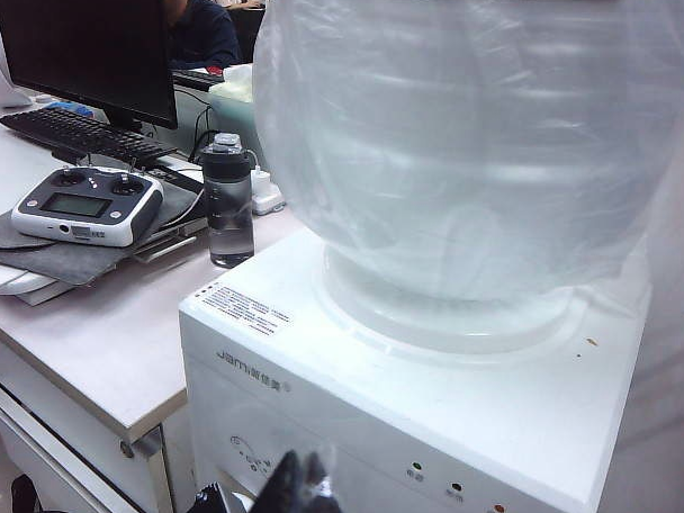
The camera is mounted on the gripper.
Query: does the desk located at (x=114, y=345) exceed 50 cm in distance from the camera
True or false?
Result: true
Query: Is the remote controller located at (x=87, y=205) nearer to the camera than the keyboard located at (x=73, y=132), or the other way round? Use a full sentence.
Result: Comparing the keyboard located at (x=73, y=132) and the remote controller located at (x=87, y=205), the smaller distance from the camera belongs to the remote controller.
Query: Tell me how far into the scene the smoky-grey bottle located at (x=227, y=205) sits, measured from the camera. Use a full sentence.
Result: In camera coordinates, the smoky-grey bottle located at (x=227, y=205) has a depth of 76.6 cm.
